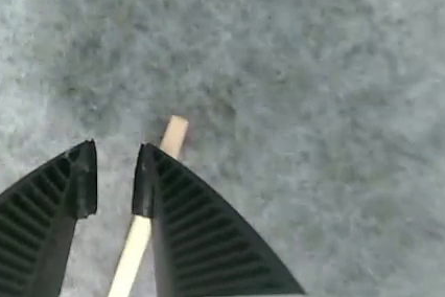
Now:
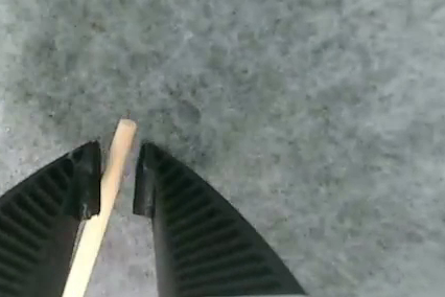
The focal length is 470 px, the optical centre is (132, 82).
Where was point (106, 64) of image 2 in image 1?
[147, 62]
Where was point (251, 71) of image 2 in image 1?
[284, 73]
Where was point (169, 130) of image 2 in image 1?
[205, 126]
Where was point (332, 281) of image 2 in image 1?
[355, 277]
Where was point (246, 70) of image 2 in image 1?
[279, 71]
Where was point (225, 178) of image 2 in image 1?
[256, 174]
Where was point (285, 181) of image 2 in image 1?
[313, 178]
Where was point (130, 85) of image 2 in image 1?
[169, 82]
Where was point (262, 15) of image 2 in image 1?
[297, 20]
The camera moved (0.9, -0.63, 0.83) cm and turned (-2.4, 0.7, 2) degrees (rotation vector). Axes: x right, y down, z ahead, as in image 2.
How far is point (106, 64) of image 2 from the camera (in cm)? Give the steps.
Match in image 1: (147, 62)
Lens distortion: small
Without the rotation = (147, 62) rotated by (2.4, -0.7, -2) degrees = (140, 42)
Disparity in x = 140 - 106 = 34 px
Pixels from centre = 140 - 132 = 8 px
Depth = (focal length * move right - pixels from centre * move ahead) / disparity = (470 * 0.9 - 8 * 0.83) / 34 = (423 - 6.64) / 34 = 416.36 / 34 = 12.2 cm
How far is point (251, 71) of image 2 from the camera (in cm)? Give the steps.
Match in image 1: (284, 73)
Lens distortion: small
Without the rotation = (284, 73) rotated by (2.4, -0.7, -2) degrees = (277, 48)
Disparity in x = 277 - 251 = 26 px
Pixels from centre = 277 - 132 = 145 px
Depth = (focal length * move right - pixels from centre * move ahead) / disparity = (470 * 0.9 - 145 * 0.83) / 26 = (423 - 120.35) / 26 = 302.65 / 26 = 11.6 cm
